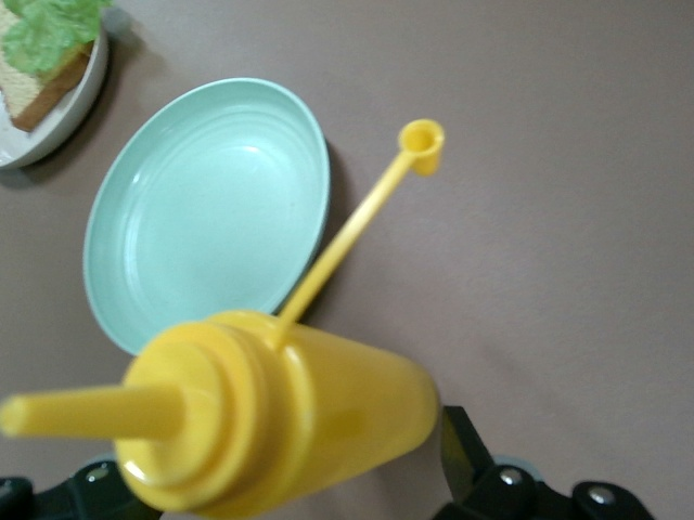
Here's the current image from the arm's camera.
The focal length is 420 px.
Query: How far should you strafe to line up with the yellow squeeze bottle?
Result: Left: 1.0 centimetres
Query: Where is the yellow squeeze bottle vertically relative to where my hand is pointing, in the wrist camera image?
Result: Up: 4.1 centimetres
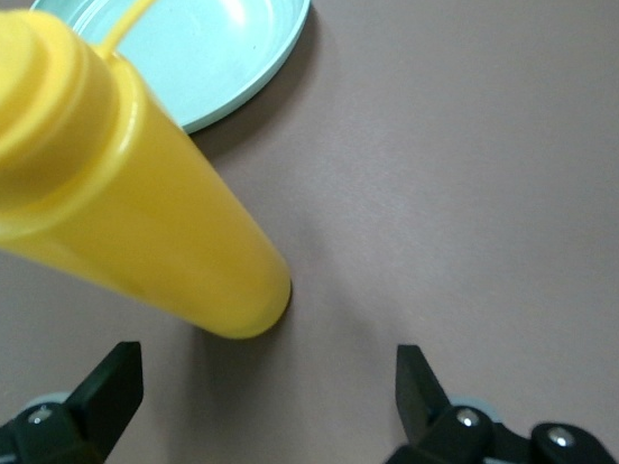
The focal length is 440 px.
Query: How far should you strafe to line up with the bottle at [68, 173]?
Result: Left: 3.0 centimetres
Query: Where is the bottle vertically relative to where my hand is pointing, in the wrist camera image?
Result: Up: 7.4 centimetres
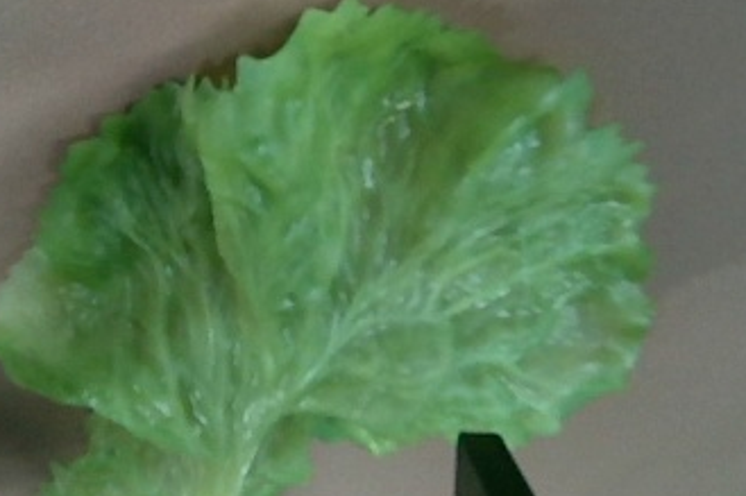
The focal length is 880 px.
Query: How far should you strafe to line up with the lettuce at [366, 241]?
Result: Right: 2.8 centimetres
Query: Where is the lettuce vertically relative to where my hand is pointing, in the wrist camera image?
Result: Up: 4.2 centimetres
